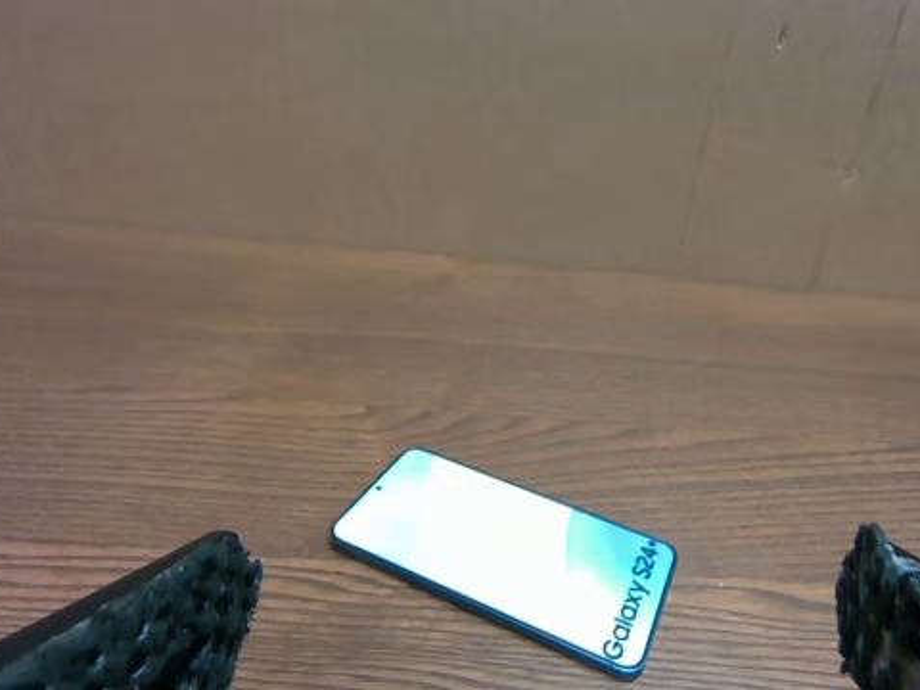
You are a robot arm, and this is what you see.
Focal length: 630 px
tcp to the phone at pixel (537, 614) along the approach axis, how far 12.1 centimeters.
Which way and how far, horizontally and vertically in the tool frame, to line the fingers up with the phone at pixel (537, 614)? 0.7 centimeters to the left, then 15.2 centimeters down.
